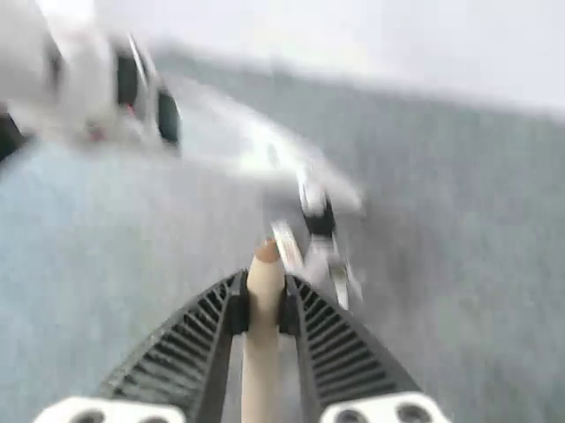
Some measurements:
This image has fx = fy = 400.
<question>quick q: the pencil at (x=262, y=338) under 200 mm from the cam? Answer yes or no.</question>
<answer>yes</answer>
<question>Calculate the distance from the pencil at (x=262, y=338) to the point at (x=459, y=316). [mm] Tell me briefly.</question>
<answer>Close to 247 mm.</answer>
<question>Estimate, in the real 3D scene, the distance from the point at (x=114, y=18) to the point at (x=343, y=177). [mm] Tell me briefly.</question>
<answer>About 568 mm, straight-line.</answer>
<question>I'm trying to figure out if the point at (x=30, y=342) or the point at (x=459, y=316) is closer to the camera. Which? Tell me briefly.</question>
<answer>the point at (x=459, y=316)</answer>
<question>Of the point at (x=269, y=277) and the point at (x=134, y=404), which is a longer way from the camera? Answer in a sentence.</question>
<answer>My answer is the point at (x=269, y=277).</answer>
<question>Find the depth of the point at (x=114, y=18). [mm] Tell me briefly.</question>
<answer>Roughly 728 mm.</answer>
<question>Estimate the distance between the camera and the point at (x=343, y=18). [mm] Answer in a sentence.</question>
<answer>It's 496 mm away.</answer>
<question>Depth estimate for the point at (x=343, y=177), please. [mm] Tell me briefly.</question>
<answer>Estimated at 450 mm.</answer>
